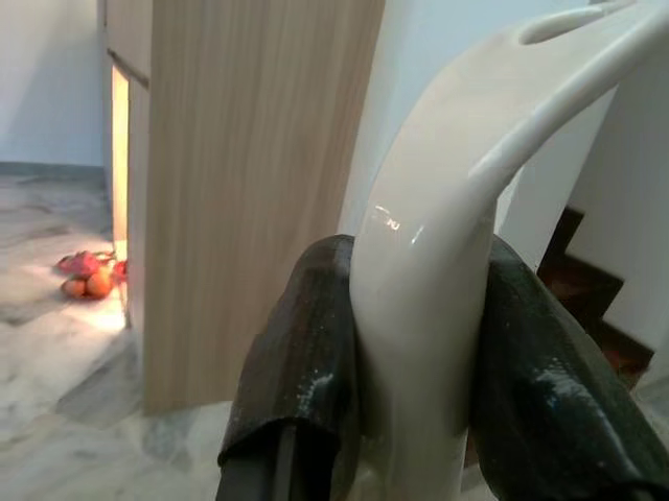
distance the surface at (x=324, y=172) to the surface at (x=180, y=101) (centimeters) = 34
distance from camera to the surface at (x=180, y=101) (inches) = 31
